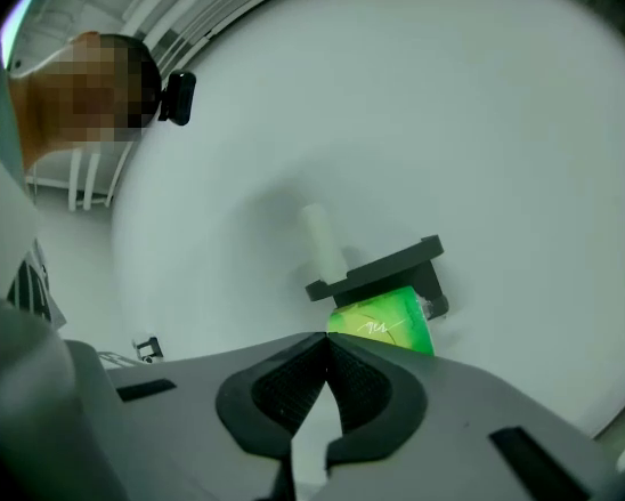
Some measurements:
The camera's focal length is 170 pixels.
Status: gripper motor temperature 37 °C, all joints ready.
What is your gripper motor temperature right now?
37 °C
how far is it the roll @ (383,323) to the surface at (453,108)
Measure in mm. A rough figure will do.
362
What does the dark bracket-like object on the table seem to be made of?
Plastic, by the look of it
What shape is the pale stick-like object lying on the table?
It is a long, thin cylinder.
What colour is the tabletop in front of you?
White or pale grey
